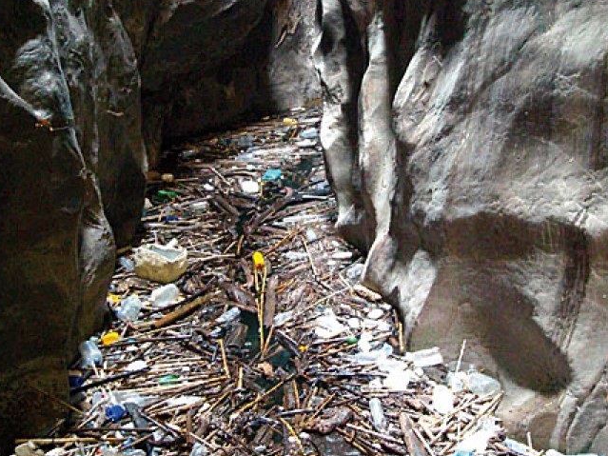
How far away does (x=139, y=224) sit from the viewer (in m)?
5.12

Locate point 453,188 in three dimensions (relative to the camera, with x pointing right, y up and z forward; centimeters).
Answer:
(69, 18, 310)

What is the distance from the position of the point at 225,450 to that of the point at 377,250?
5.20 ft

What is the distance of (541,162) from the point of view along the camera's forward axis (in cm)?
263

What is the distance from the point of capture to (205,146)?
7.23 meters

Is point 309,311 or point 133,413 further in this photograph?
point 309,311

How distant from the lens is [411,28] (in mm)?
3743

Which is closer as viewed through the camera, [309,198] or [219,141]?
[309,198]

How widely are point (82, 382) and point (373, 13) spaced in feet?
9.01

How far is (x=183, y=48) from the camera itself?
6.73 m

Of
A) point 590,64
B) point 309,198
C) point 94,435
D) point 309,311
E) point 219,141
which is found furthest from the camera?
point 219,141

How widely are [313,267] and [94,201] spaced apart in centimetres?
147

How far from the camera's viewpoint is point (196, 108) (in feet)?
24.9

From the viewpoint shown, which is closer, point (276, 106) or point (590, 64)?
point (590, 64)

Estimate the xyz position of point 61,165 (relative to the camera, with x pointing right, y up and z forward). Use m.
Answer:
(-1.07, 0.28, 2.97)

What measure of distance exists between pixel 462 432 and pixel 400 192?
1360 millimetres

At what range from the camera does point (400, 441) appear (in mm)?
2864

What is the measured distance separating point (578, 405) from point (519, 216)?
0.76 metres

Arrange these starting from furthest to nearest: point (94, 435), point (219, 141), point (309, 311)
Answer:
point (219, 141), point (309, 311), point (94, 435)

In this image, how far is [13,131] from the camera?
2673mm

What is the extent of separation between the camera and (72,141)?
3026mm

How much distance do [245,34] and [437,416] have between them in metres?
5.67

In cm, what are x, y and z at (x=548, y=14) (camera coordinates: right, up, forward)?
(94, 82, 257)
